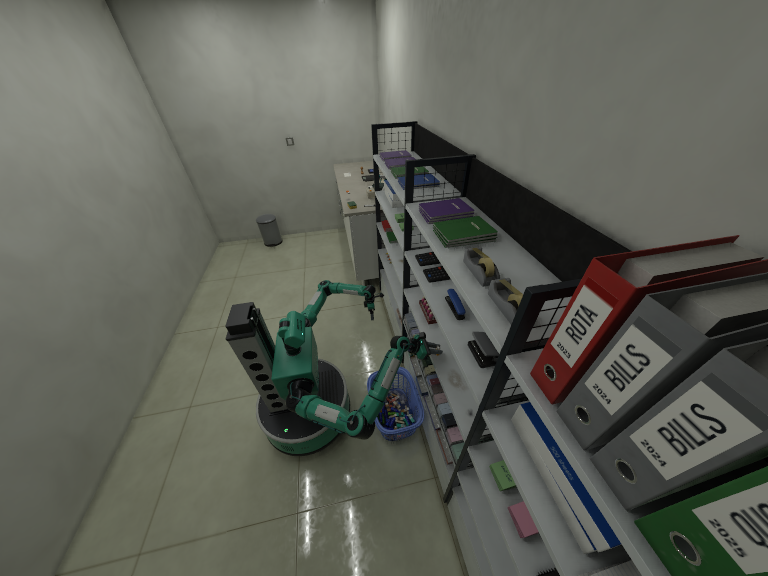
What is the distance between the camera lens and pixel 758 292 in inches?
14.87

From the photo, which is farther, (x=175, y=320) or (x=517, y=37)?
(x=175, y=320)

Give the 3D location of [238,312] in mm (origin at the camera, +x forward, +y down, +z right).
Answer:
(1277, 113, -674)

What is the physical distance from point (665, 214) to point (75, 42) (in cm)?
352.7

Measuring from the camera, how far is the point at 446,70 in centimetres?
147.9

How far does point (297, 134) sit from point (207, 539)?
3600 millimetres

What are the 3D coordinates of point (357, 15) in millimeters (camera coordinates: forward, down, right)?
(2711, -2678, -260)

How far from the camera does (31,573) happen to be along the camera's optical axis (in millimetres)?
1281

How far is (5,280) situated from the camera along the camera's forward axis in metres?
1.354

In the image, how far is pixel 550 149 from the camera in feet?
2.888

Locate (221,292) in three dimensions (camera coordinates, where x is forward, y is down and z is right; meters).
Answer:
(3.022, 0.049, -1.781)

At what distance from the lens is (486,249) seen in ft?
3.416

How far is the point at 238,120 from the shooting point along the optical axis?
3039 millimetres

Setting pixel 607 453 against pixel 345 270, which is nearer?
pixel 607 453

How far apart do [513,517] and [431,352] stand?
0.617m

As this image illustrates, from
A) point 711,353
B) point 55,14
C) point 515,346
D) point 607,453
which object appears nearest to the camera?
point 711,353

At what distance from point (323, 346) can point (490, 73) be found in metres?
2.125

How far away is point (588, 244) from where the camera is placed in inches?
30.31

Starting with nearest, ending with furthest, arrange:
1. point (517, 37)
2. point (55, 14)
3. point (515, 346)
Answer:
point (515, 346) < point (517, 37) < point (55, 14)

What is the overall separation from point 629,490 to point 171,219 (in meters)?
3.631

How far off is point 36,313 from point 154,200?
4.937ft

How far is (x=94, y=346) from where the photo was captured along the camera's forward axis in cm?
176.5
